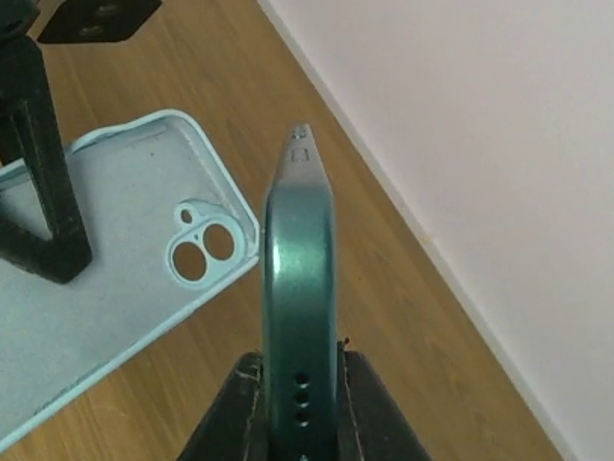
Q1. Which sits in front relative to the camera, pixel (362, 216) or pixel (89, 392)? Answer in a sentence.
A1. Looking at pixel (362, 216) and pixel (89, 392), what sits nearer the lens is pixel (89, 392).

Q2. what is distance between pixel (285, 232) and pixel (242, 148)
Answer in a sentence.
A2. The straight-line distance between pixel (285, 232) and pixel (242, 148) is 17.9 inches.

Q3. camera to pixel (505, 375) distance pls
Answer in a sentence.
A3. Pixel (505, 375) lies at roughly 21.5 inches from the camera.

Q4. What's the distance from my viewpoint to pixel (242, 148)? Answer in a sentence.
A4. Measured from the camera, pixel (242, 148) is 20.4 inches away.

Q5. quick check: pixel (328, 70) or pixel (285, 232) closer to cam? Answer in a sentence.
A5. When pixel (328, 70) and pixel (285, 232) are compared by distance to the camera, the closer is pixel (285, 232).

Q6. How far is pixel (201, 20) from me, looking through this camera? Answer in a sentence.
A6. Pixel (201, 20) appears at a camera distance of 22.7 inches.

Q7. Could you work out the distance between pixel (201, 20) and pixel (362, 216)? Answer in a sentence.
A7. A straight line from pixel (201, 20) to pixel (362, 216) would be 9.9 inches long.

